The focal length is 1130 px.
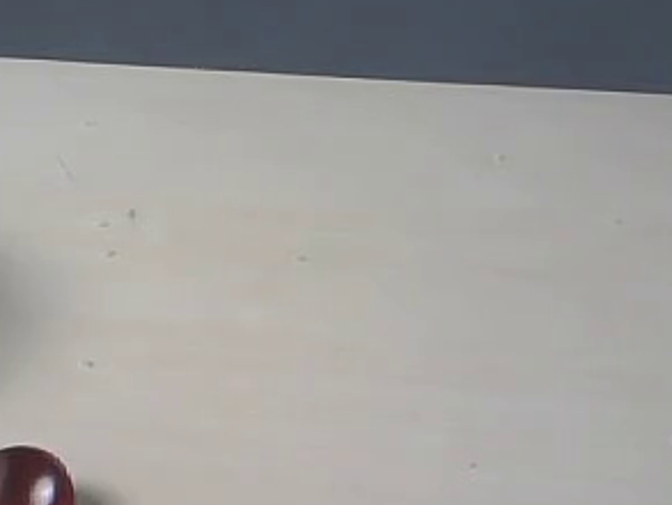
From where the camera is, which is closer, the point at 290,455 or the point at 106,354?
the point at 290,455

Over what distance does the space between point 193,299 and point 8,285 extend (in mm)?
79

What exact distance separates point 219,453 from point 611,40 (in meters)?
0.690

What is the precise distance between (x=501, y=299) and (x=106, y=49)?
55.7cm

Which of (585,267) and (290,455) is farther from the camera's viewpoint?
(585,267)

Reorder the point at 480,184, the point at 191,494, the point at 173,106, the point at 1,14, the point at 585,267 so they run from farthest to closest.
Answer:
the point at 1,14 > the point at 173,106 > the point at 480,184 > the point at 585,267 > the point at 191,494

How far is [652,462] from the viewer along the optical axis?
411 mm

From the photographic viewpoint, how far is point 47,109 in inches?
24.25

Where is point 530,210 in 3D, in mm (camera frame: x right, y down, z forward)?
(93, -20, 561)

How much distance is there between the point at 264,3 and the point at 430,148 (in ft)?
1.223

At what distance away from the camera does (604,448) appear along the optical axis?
1.361ft

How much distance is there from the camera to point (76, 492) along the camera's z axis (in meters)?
0.369

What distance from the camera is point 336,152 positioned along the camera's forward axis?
59.7 cm

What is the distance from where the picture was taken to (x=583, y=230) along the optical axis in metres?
0.548

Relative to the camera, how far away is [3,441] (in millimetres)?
386

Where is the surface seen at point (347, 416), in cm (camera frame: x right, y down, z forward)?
(0.4, 6.0, 41.6)

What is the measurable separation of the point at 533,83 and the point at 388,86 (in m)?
0.349

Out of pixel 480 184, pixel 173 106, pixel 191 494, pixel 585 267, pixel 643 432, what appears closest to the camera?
pixel 191 494

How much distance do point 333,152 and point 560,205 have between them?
0.118 m

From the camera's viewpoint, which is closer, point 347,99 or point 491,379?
point 491,379

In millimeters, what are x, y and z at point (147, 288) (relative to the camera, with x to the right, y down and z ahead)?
(-80, 15, 476)

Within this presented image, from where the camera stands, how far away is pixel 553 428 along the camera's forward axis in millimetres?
422

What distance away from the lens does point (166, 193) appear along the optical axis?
1.797ft
